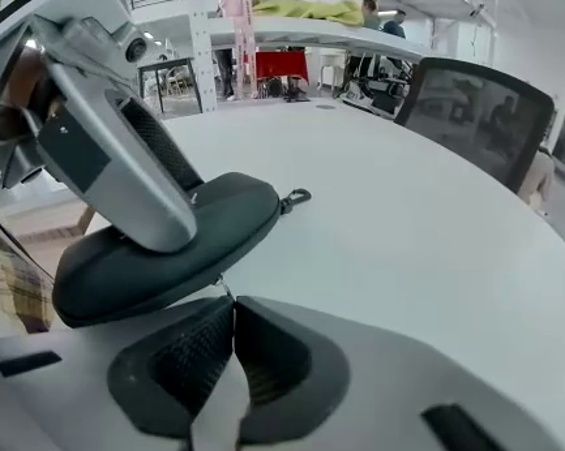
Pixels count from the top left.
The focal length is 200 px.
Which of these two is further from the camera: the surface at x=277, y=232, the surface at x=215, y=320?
surface at x=277, y=232
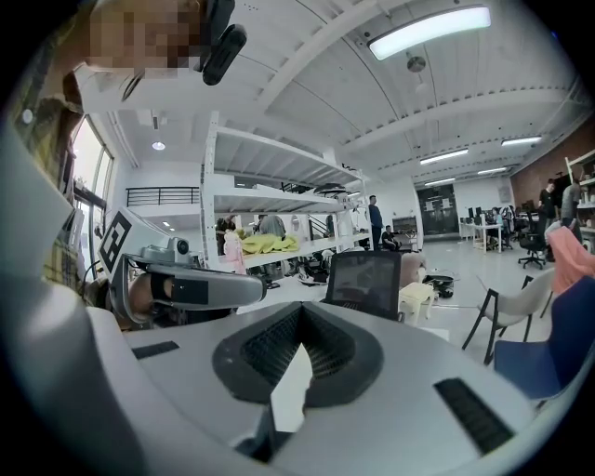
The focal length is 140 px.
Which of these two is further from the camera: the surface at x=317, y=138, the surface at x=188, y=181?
surface at x=188, y=181
